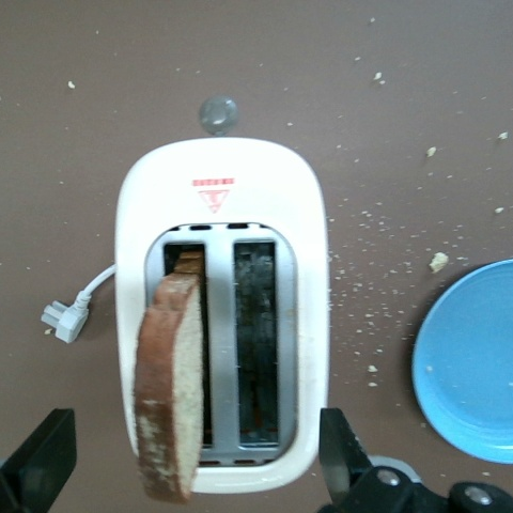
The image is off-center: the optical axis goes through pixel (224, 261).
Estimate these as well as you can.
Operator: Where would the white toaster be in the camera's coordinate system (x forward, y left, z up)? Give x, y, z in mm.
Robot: (236, 2, 39)
